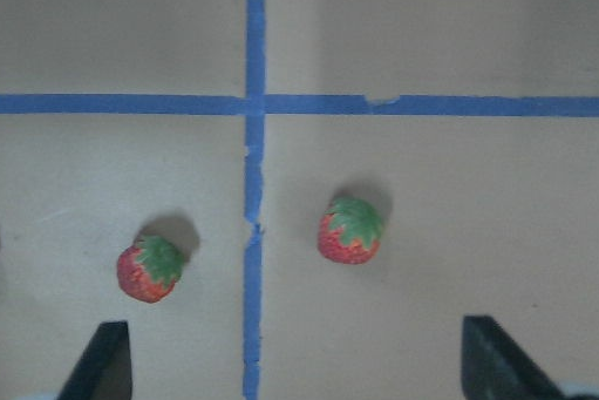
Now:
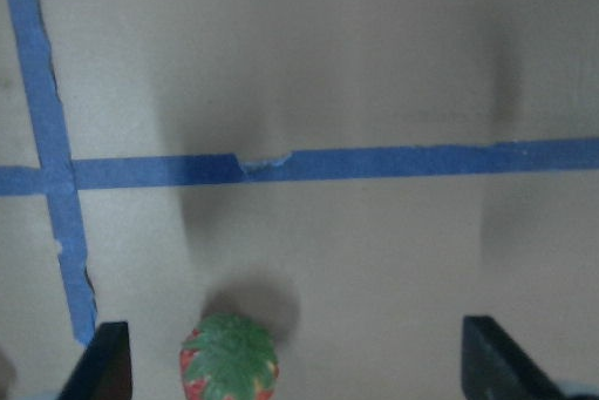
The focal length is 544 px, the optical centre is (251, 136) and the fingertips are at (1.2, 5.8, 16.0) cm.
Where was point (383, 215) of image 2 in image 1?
[452, 141]
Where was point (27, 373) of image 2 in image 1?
[208, 241]
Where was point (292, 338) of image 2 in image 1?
[386, 222]
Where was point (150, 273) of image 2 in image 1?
[302, 172]
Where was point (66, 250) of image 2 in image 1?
[250, 153]
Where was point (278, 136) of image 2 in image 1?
[392, 85]
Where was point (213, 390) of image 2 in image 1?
[348, 234]
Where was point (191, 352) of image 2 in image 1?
[331, 215]
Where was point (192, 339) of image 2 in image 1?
[330, 209]
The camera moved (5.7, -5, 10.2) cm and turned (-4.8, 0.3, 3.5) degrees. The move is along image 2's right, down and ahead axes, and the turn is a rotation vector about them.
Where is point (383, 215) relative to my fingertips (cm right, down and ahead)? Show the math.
Match in image 1: (452, 141)
Lens distortion: small
Without the rotation = (452, 141) rotated by (4.8, -0.3, -3.5) degrees = (448, 83)
Shift in y = 83 - 215 = -132 px
Pixels from centre = 83 - 136 = -53 px
Depth = (focal length * move down - pixels from centre * move ahead) / shift = (544 * (-5) - (-53) * 10.2) / (-132) = (-2720 - (-540.6)) / (-132) = -2179.4 / (-132) = 16.5 cm
Right of the camera = (x - centre x) * depth / focal length = (383 - 251) * 16.5 / 544 = 4.0 cm
Down from the camera = (y - centre y) * depth / focal length = (215 - 136) * 16.5 / 544 = 2.4 cm
Offset = (right, down, depth) - fingertips = (4.0, 2.4, 16.5) - (1.2, 5.8, 16.0) = (2.8, -3.4, 0.5) cm
Between the fingers? no
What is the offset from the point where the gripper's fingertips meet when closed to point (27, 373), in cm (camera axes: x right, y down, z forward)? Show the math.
Match in image 1: (208, 241)
Lens distortion: small
Without the rotation = (208, 241) rotated by (4.8, -0.3, -3.5) degrees = (211, 197)
Shift in x = 211 - 27 = 184 px
Pixels from centre = 211 - 251 = -40 px
Depth = (focal length * move right - pixels from centre * move ahead) / shift = (544 * 5.7 - (-40) * 10.2) / 184 = (3100.8 - (-408)) / 184 = 3508.8 / 184 = 19.1 cm
Right of the camera = (x - centre x) * depth / focal length = (27 - 251) * 19.1 / 544 = -7.9 cm
Down from the camera = (y - centre y) * depth / focal length = (373 - 136) * 19.1 / 544 = 8.3 cm
Offset = (right, down, depth) - fingertips = (-7.9, 8.3, 19.1) - (1.2, 5.8, 16.0) = (-9.1, 2.5, 3.1) cm
Between the fingers? no
